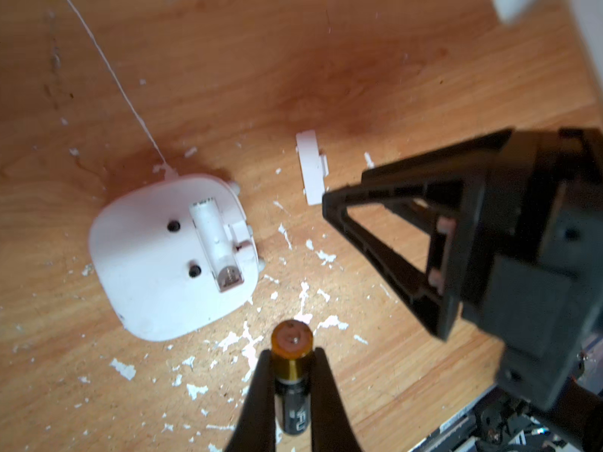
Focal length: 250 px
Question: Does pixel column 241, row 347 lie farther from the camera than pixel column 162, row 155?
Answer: Yes

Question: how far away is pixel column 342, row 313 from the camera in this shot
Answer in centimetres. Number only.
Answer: 24.4

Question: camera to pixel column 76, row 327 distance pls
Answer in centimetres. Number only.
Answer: 17.3

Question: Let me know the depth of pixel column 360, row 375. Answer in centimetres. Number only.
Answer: 26.0

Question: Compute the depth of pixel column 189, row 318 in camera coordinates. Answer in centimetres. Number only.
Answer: 16.1

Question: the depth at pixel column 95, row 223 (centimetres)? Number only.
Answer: 13.9

